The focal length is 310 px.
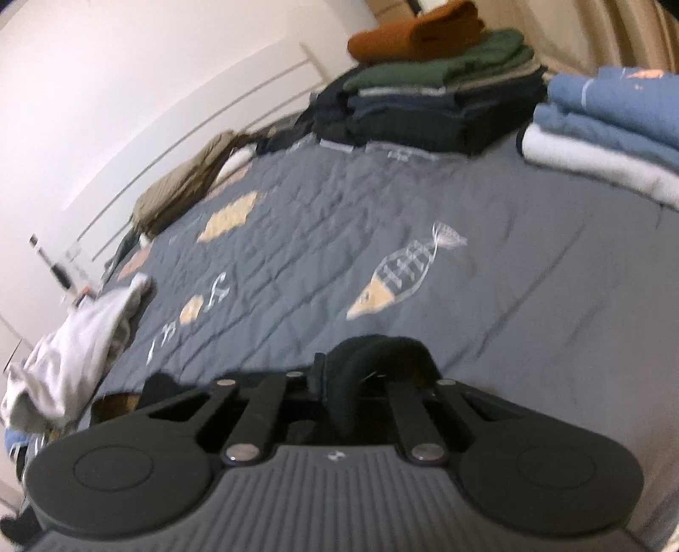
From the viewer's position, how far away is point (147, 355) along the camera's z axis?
45.9cm

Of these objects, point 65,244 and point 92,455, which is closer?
point 92,455

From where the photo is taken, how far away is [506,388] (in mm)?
168

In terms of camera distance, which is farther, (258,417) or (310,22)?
(310,22)

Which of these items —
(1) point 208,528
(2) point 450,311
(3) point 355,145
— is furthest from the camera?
(3) point 355,145

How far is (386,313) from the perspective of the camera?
0.27m

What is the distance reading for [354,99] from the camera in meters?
0.55

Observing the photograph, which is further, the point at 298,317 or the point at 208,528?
the point at 298,317

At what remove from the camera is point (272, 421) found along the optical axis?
0.219 feet

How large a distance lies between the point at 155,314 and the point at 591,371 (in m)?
0.68

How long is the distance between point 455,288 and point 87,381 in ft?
2.10

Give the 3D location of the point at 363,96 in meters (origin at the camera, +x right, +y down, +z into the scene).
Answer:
(0.052, -0.347, 0.509)

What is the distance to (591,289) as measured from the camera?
0.568 feet

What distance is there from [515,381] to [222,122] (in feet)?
5.44

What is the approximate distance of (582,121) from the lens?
204 millimetres

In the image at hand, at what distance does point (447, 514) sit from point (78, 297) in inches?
84.96

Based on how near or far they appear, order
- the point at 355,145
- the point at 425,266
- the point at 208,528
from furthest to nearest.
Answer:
the point at 355,145 > the point at 425,266 > the point at 208,528

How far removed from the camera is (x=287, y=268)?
41.8 centimetres

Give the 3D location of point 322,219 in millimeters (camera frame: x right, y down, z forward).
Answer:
(-19, -97, 462)

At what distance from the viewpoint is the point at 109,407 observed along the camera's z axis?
0.29m

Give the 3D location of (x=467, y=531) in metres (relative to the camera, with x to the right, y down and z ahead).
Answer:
(0.020, 0.037, 0.034)

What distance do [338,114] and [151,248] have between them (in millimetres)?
918

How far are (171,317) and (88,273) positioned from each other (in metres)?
1.60
